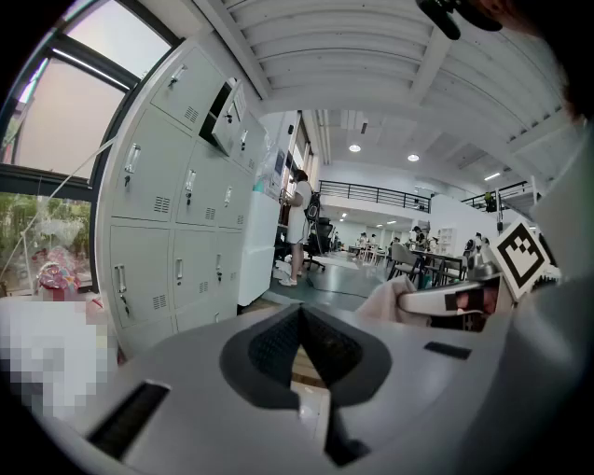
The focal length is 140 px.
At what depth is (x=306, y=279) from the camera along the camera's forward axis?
210.9cm

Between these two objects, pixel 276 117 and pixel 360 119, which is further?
pixel 360 119

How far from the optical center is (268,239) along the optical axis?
144.8cm

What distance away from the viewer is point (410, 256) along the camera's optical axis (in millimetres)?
1737

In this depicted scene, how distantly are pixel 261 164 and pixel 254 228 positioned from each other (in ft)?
2.152

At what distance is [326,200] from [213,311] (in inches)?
239.81

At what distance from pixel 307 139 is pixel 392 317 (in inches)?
254.63

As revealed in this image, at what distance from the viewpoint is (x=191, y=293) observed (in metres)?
0.663

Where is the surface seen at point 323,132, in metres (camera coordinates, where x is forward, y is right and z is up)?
(4.906, 1.055, 4.278)

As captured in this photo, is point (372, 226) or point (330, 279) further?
point (372, 226)

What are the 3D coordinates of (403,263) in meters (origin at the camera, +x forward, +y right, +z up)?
(2.026, 1.803, -0.446)

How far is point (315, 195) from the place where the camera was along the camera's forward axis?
6.203ft

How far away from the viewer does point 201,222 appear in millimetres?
697

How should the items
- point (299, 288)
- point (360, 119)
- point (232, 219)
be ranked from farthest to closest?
point (360, 119), point (299, 288), point (232, 219)

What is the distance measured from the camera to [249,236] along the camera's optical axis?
3.753 feet

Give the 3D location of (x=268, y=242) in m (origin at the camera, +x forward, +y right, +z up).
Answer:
(1.459, -0.304, -0.049)

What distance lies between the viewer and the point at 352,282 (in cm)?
221.9

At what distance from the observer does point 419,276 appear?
1963 millimetres

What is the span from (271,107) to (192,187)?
177.4 cm

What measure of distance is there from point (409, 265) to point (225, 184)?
2.455 metres

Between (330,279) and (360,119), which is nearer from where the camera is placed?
(330,279)

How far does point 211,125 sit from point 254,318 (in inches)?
37.20

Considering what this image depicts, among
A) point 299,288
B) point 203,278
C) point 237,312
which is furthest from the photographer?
point 299,288
